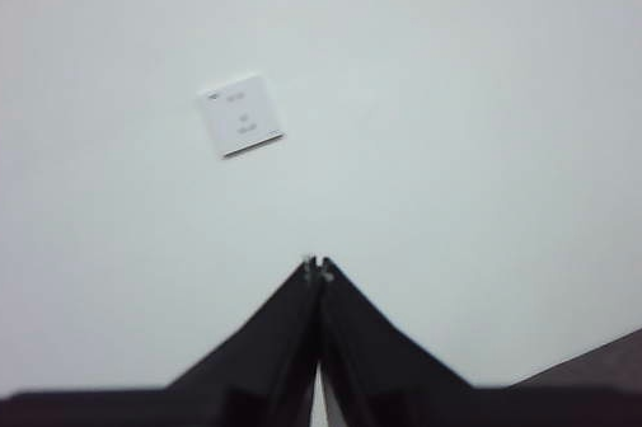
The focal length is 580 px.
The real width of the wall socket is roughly ten centimetres.
